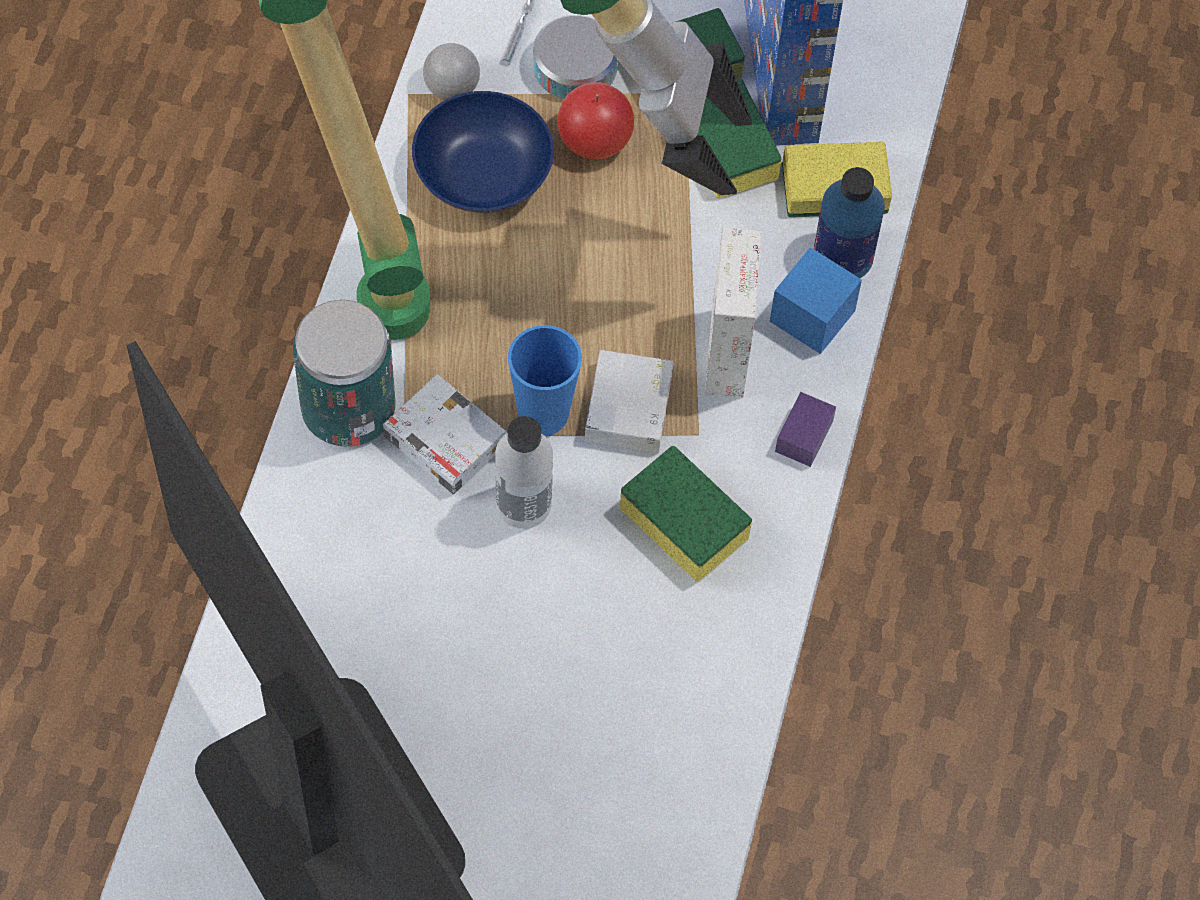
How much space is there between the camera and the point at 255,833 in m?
2.540

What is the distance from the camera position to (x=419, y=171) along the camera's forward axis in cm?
282.0

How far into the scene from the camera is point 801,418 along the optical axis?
2.720 metres

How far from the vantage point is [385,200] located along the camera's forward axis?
259.0 cm

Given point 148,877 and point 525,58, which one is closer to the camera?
point 148,877

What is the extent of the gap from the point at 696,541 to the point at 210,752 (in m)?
0.475

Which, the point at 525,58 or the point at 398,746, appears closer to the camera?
the point at 398,746

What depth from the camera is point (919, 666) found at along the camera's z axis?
3348 millimetres

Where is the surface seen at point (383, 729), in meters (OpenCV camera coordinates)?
(-0.192, 0.248, 2.588)

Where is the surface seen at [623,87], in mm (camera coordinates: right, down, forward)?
(24, -363, 2918)

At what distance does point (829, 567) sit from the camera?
3402mm

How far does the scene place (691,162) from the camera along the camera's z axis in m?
2.568

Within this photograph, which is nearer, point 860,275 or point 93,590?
point 860,275

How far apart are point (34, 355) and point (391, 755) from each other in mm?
1116

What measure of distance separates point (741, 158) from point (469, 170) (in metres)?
0.267

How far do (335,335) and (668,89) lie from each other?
1.235 feet

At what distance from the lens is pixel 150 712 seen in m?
3.296

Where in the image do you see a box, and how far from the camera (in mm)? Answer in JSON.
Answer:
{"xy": [733, 312], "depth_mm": 2627}
